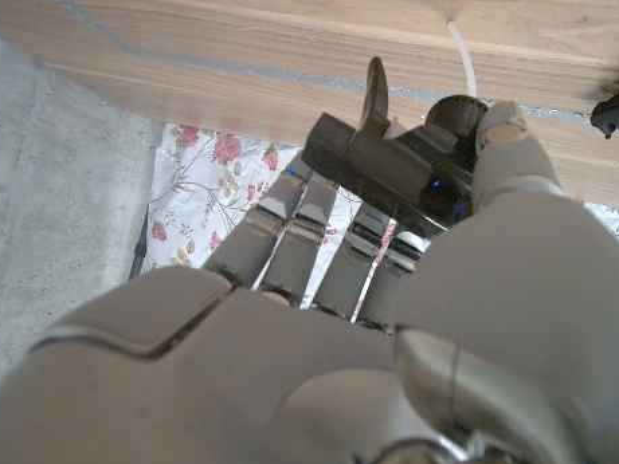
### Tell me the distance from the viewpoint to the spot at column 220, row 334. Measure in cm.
6.5 cm

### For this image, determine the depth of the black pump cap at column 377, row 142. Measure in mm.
105 mm

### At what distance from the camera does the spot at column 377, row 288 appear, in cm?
11.4 cm

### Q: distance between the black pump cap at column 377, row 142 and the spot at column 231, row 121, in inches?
19.7 in

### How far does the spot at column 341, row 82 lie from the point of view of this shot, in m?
0.325 m

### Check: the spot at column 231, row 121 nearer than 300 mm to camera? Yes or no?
No

